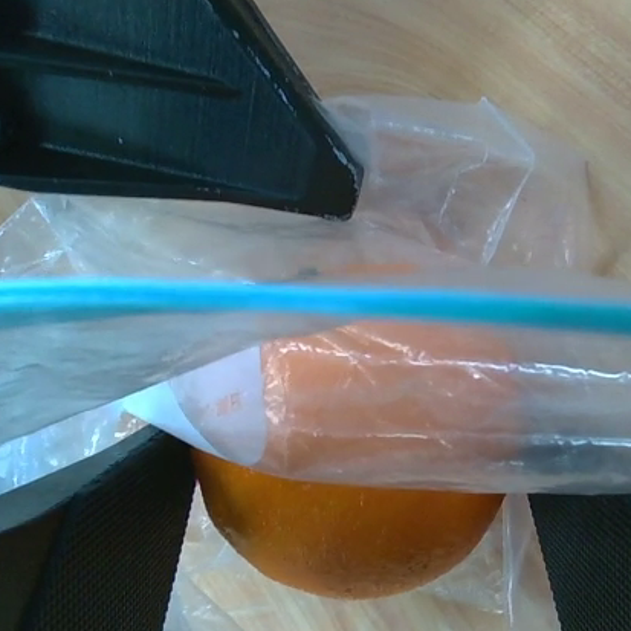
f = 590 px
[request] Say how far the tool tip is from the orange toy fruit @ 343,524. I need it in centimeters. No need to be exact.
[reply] 4
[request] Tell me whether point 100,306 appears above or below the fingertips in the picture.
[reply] above
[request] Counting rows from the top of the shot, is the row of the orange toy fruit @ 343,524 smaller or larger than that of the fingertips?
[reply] larger
